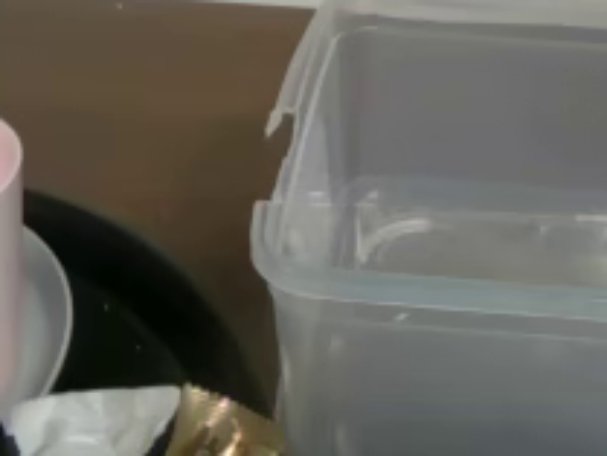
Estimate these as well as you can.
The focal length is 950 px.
<question>What's the camera depth reading for point (599, 239)?</question>
<answer>Close to 404 mm.</answer>
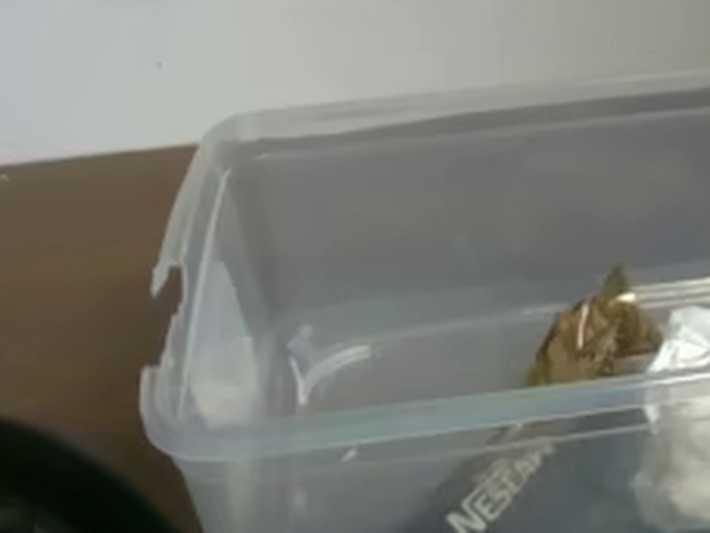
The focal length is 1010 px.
<question>What's the camera depth reading for point (530, 522)?</question>
<answer>Close to 253 mm.</answer>
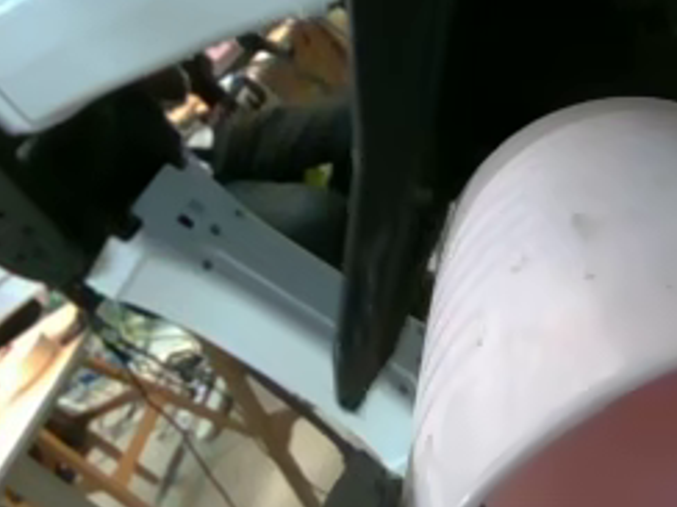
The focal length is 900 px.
<question>What's the camera depth reading for point (478, 342)?</question>
<answer>Close to 87 mm.</answer>
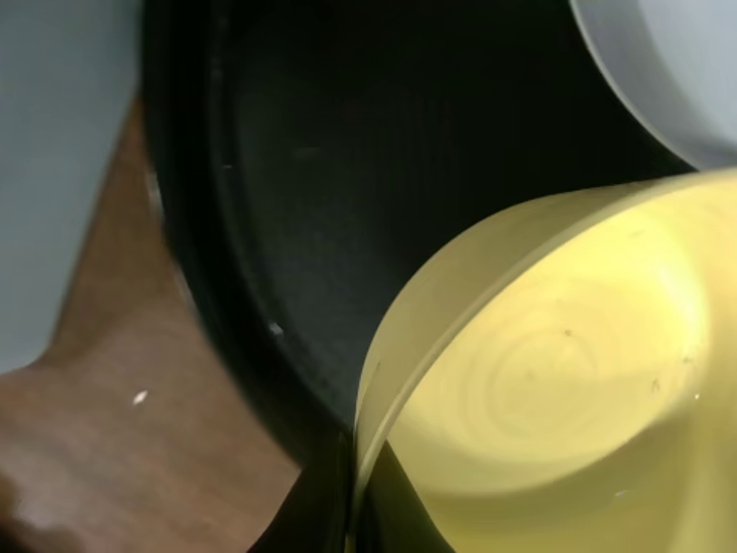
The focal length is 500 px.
<question>What's the camera depth reading for point (62, 381)?</question>
<answer>Close to 218 mm.</answer>
